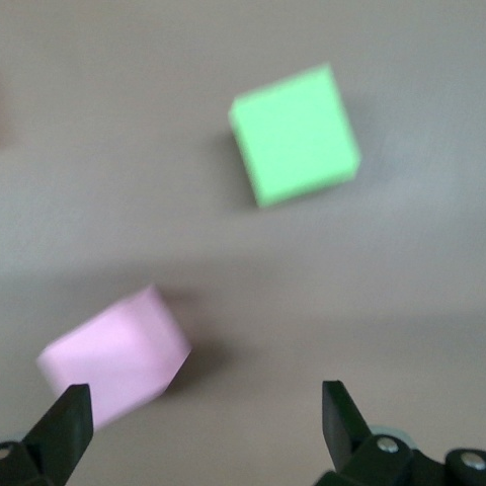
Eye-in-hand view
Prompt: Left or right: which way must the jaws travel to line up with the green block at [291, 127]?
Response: right

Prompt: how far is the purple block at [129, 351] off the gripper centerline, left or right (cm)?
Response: 5.2 cm to the left

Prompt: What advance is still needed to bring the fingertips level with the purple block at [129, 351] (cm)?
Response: about 7.0 cm

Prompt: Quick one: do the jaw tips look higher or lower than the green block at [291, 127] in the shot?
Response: lower

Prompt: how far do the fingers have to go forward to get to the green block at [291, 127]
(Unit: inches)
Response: about 2.7 in

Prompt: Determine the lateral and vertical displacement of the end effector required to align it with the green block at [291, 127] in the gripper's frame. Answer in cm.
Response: 4.3 cm to the right, then 11.8 cm up

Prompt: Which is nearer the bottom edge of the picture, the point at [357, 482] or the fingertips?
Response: the point at [357, 482]

